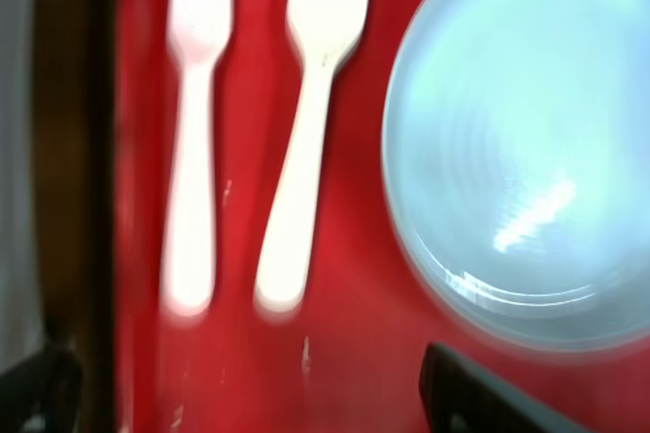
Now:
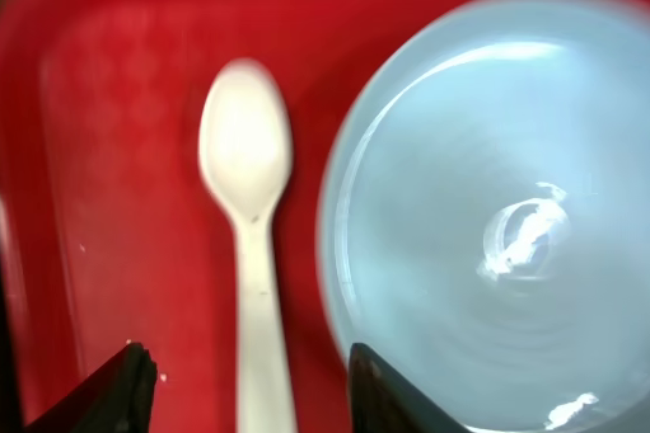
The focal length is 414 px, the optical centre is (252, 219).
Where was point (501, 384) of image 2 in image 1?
[517, 269]
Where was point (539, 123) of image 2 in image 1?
[622, 37]
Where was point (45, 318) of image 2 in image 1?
[133, 115]
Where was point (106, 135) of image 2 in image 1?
out of view
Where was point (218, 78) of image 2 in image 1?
out of view
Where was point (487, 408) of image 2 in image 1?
[499, 286]
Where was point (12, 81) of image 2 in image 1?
out of view
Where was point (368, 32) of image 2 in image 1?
out of view
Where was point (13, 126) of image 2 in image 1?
out of view
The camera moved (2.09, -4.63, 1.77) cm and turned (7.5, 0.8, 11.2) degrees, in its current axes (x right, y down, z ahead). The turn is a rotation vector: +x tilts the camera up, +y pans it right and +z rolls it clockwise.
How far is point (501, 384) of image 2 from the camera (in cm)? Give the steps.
Match in image 1: (517, 269)
Lens distortion: small
With the camera's turn undone = (517, 269) rotated by (-7.5, -0.8, -11.2) degrees = (523, 271)
Disparity in y = 271 - 384 = -113 px
Pixels from centre = 271 - 219 = 52 px
Depth = (focal length * move down - pixels from centre * move ahead) / disparity = (414 * (-4.63) - 52 * 1.77) / (-113) = (-1916.82 - 92.04) / (-113) = -2008.86 / (-113) = 17.8 cm
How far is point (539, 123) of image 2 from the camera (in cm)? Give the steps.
Match in image 1: (622, 37)
Lens distortion: small
With the camera's turn undone = (622, 37) rotated by (-7.5, -0.8, -11.2) degrees = (557, 38)
Disparity in y = 38 - 123 = -85 px
Pixels from centre = 38 - 219 = -181 px
Depth = (focal length * move down - pixels from centre * move ahead) / disparity = (414 * (-4.63) - (-181) * 1.77) / (-85) = (-1916.82 - (-320.37)) / (-85) = -1596.45 / (-85) = 18.8 cm
